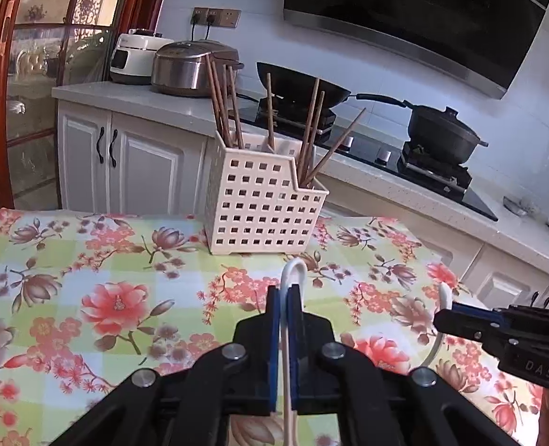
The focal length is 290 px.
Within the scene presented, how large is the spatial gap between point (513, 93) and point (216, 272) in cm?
128.3

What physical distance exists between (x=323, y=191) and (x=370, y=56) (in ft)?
2.981

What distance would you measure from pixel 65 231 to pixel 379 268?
0.476 metres

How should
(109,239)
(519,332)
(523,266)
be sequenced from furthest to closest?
1. (523,266)
2. (109,239)
3. (519,332)

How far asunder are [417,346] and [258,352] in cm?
31.4

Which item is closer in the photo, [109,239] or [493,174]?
[109,239]

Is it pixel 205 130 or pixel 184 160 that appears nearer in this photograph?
pixel 205 130

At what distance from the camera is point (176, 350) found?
239 mm

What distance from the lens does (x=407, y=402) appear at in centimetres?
5.9

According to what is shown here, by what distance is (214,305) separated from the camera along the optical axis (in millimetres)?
302

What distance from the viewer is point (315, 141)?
27.36 inches

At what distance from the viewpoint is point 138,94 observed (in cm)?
82.9

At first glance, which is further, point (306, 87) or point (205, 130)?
point (306, 87)

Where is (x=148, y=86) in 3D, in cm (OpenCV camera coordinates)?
(-52.1, -55.7, 101.4)

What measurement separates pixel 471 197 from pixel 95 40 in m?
1.693

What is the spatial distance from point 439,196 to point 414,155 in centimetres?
19.3

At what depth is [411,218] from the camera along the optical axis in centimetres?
59.6

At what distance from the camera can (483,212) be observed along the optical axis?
58.0cm

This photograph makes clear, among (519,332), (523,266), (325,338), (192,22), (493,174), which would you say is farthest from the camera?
(192,22)

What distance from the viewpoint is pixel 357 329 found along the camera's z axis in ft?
1.041

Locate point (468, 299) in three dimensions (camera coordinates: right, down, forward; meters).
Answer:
(0.344, 0.136, 0.419)

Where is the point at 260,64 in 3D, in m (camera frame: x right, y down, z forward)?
(-0.044, -0.464, 0.762)

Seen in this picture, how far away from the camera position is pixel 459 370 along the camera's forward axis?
0.909 ft
